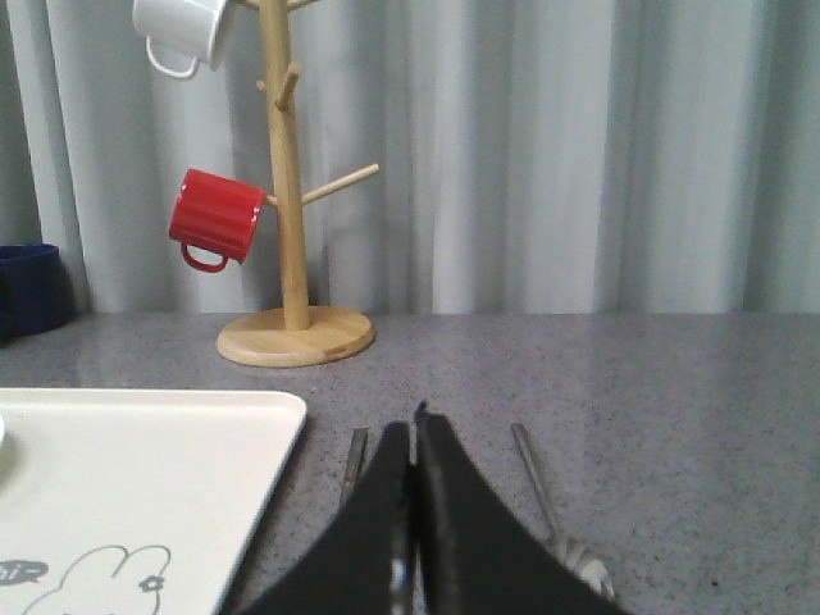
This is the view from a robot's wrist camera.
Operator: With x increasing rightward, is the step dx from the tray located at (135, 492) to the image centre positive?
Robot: yes
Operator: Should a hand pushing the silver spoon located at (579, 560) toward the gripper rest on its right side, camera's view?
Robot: yes
